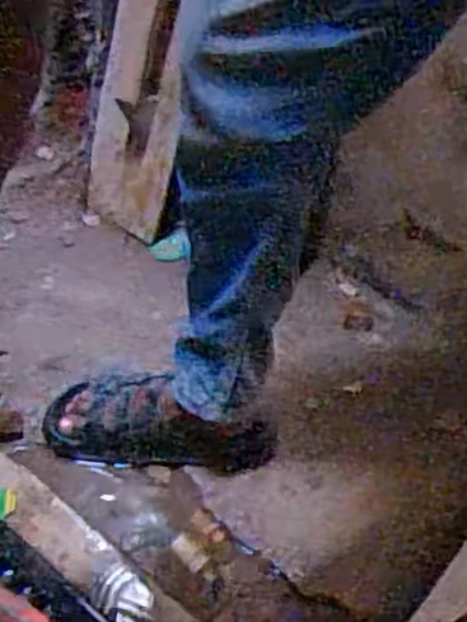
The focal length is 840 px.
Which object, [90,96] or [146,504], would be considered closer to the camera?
[146,504]

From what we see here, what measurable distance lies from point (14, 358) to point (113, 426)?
0.170 metres

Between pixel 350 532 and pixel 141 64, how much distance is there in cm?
67.1

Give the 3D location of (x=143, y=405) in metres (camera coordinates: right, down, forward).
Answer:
(-0.110, 0.115, 1.019)

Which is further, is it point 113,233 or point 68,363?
point 113,233

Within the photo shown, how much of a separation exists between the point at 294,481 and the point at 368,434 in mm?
111

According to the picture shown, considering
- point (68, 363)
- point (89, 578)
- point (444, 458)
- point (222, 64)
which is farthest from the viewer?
point (68, 363)

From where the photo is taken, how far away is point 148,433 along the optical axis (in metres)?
1.022

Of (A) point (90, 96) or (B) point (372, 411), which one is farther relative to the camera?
(A) point (90, 96)

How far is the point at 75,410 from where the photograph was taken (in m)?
1.033

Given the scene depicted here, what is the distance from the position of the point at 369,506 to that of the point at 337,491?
43 millimetres

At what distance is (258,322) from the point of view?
0.880m

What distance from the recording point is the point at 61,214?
1270 millimetres

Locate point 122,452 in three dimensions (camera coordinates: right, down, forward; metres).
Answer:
(-0.134, 0.172, 1.015)

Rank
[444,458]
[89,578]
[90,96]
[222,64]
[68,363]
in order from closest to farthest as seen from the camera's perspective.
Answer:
[222,64] → [89,578] → [444,458] → [68,363] → [90,96]

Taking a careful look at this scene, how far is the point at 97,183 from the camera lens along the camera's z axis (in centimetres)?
127.2

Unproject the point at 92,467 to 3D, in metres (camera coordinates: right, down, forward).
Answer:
(-0.170, 0.188, 1.003)

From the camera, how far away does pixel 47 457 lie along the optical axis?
1004mm

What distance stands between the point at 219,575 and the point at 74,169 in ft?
2.228

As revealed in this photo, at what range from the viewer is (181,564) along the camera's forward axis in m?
0.942

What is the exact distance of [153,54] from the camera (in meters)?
1.149

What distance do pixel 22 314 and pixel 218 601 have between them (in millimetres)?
468

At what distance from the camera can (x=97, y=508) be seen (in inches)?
38.42
